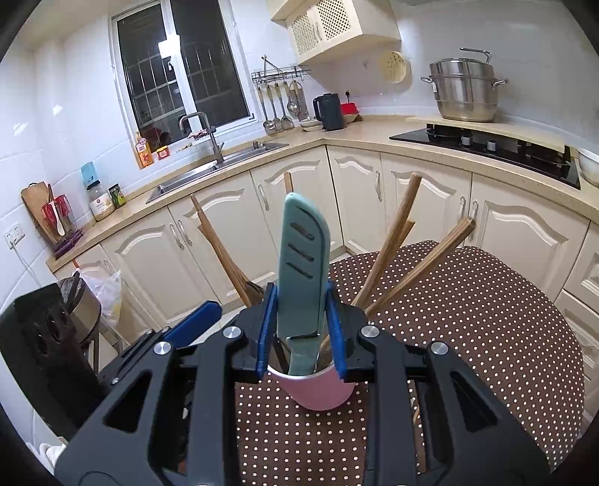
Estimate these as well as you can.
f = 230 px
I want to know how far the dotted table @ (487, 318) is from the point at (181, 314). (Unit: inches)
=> approx. 52.3 inches
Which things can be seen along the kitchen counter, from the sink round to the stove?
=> There are bottles and jars, a sink with a faucet, hanging utensils, a dark kettle, a large metal pot and a black gas stove.
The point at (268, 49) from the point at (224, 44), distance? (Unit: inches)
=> approx. 12.9 inches
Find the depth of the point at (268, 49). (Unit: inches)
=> approx. 49.5 inches
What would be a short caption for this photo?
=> Robot gripper in a kitchen
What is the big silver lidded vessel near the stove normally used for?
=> Cooking or steaming food
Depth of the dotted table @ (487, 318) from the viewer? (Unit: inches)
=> approx. 8.5 inches
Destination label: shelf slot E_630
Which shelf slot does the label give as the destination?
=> The label gives shelf slot E_630.
